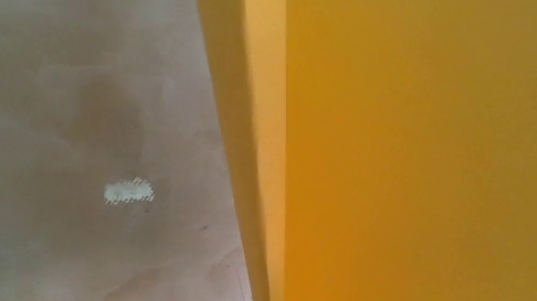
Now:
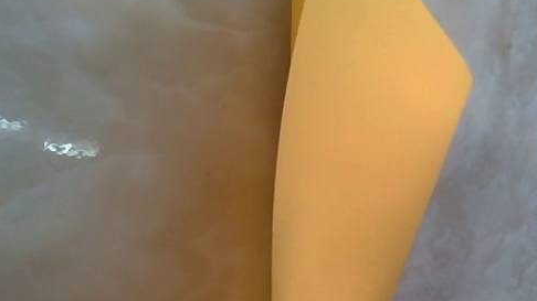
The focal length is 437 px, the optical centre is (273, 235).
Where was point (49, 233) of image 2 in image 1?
out of view
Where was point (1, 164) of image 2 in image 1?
out of view
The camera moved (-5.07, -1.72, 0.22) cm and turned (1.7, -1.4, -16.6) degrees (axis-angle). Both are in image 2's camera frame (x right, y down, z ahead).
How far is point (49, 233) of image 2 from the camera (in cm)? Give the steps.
In image 1: out of view, so can't triangulate
Estimated depth ≈ 8.3 cm
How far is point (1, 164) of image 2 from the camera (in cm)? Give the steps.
In image 1: out of view, so can't triangulate
Estimated depth ≈ 7.5 cm
